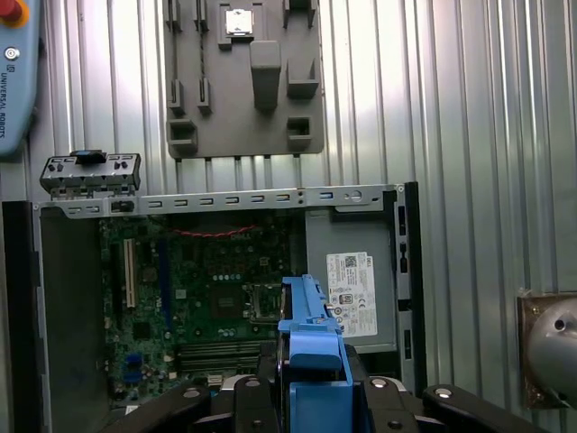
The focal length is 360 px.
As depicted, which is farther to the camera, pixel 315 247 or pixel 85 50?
pixel 85 50

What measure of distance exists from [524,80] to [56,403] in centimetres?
68.4

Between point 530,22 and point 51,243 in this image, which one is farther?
point 530,22

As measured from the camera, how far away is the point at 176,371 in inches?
17.86

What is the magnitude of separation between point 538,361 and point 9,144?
738 millimetres

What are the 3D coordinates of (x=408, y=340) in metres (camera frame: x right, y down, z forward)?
(0.108, 0.108, 0.320)

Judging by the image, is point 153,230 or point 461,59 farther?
point 461,59

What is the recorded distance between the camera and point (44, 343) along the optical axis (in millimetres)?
305

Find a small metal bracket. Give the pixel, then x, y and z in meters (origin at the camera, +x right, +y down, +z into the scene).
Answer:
(91, 172), at (-0.190, -0.047, 0.340)

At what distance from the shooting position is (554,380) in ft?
1.51

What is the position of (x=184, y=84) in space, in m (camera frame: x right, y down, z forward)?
(-0.138, -0.181, 0.469)

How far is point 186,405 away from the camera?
0.10m

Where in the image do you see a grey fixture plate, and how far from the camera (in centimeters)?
[242, 82], 47.3 centimeters

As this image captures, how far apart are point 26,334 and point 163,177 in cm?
24.2

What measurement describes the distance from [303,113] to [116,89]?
0.25 meters

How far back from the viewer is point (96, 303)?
0.43 m

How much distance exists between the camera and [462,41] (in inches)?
19.71

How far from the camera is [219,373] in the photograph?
0.46m

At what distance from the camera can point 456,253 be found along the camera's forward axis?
0.50 meters
